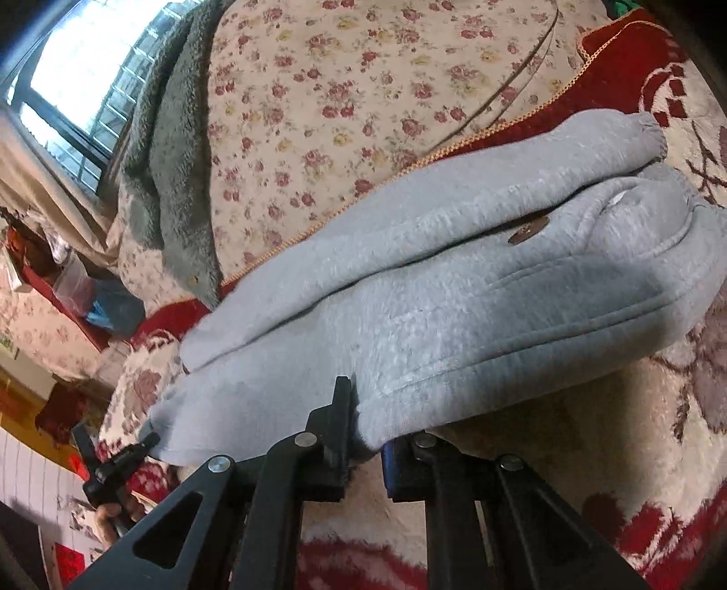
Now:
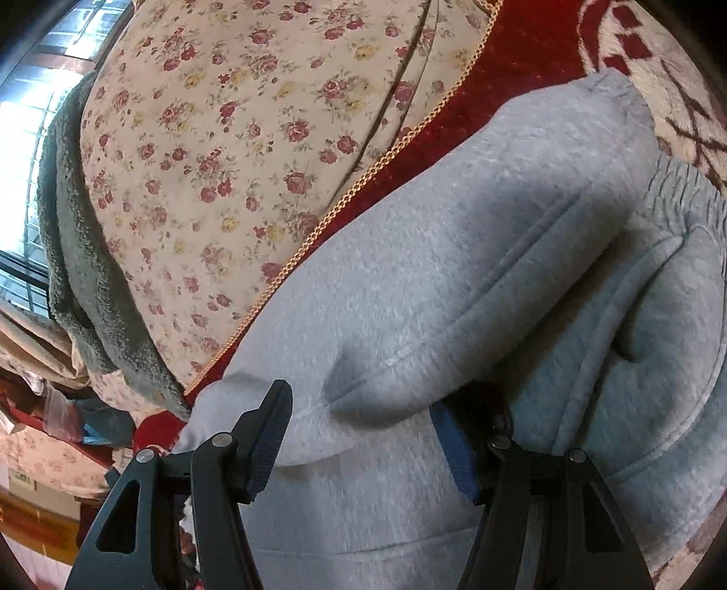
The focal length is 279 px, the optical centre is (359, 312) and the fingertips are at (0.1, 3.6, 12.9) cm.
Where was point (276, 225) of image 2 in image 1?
[382, 152]
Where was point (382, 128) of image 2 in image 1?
[486, 112]
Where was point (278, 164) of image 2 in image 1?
[400, 109]
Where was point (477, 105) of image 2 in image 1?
[558, 121]
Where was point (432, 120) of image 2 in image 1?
[523, 120]
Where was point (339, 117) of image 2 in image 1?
[458, 93]
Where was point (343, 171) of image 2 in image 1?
[449, 131]
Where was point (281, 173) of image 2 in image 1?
[400, 115]
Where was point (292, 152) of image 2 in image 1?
[414, 104]
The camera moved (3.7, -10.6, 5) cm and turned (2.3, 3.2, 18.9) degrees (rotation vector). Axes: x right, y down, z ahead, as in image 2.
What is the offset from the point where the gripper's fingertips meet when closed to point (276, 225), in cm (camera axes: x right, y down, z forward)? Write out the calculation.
Match in image 1: (382, 152)
Lens distortion: too large to triangulate
Depth ~ 30.2 cm
Right of the camera ~ -9.6 cm
Down from the camera ~ -10.1 cm
Offset = (right, down, depth) - fingertips = (-9.6, -10.1, 30.2) - (0.1, 3.6, 12.9) = (-9.7, -13.7, 17.3) cm
If I closed now, would that point be between the fingertips? no
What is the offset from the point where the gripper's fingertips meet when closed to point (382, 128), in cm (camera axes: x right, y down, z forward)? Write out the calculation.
Match in image 1: (486, 112)
Lens distortion: too large to triangulate
Depth ~ 23.9 cm
Right of the camera ~ 2.4 cm
Down from the camera ~ -18.8 cm
Offset = (right, down, depth) - fingertips = (2.4, -18.8, 23.9) - (0.1, 3.6, 12.9) = (2.3, -22.4, 11.0) cm
If I closed now, would that point be between the fingertips? no
